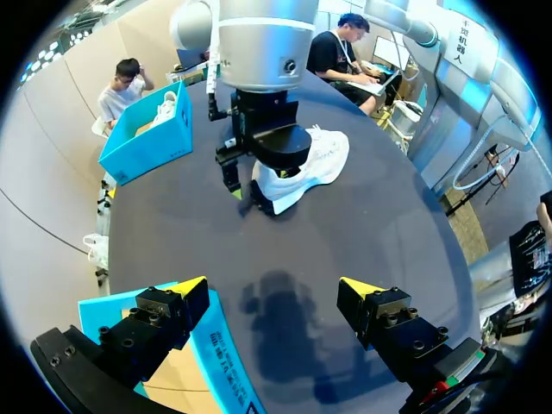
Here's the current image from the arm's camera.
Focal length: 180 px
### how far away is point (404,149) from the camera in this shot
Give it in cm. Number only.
101

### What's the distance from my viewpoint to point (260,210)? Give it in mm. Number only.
401

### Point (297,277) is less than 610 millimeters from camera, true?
Yes

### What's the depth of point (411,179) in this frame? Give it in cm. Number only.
42

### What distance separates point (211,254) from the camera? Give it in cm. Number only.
36

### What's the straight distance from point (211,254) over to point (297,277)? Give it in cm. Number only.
18

